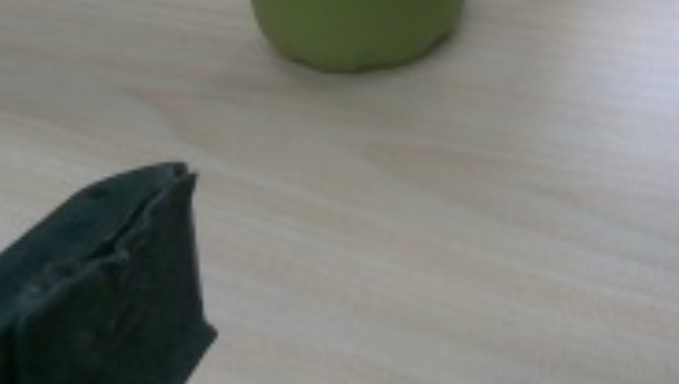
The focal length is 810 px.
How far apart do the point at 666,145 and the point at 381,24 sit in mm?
90

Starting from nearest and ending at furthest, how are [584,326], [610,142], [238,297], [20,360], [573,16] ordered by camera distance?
[20,360] < [584,326] < [238,297] < [610,142] < [573,16]

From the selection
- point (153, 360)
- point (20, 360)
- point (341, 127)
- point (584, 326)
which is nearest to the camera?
point (20, 360)

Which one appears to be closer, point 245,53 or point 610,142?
point 610,142

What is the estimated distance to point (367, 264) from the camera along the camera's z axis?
189 mm

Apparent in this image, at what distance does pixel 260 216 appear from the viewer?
0.681ft

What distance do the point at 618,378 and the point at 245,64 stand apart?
16.0cm

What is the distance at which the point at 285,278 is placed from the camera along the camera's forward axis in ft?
0.623

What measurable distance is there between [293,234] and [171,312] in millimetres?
110

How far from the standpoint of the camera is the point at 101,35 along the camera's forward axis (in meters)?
0.292

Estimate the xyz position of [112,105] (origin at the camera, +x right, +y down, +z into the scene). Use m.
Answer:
(-0.068, -0.027, 0.256)

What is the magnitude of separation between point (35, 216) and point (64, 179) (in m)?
0.015

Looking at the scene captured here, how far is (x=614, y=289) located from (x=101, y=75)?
179mm

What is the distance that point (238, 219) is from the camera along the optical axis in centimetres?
20.8

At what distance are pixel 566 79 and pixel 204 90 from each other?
0.112 meters

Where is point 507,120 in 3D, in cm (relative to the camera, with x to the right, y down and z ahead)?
(4.8, -2.0, 22.3)

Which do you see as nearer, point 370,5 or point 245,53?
point 370,5

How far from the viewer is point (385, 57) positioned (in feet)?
0.804

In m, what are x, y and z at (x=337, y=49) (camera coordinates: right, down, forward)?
(0.000, -0.043, 0.244)

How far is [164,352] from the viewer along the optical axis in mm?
90

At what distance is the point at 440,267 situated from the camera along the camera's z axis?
0.185 m

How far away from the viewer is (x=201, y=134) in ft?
0.782
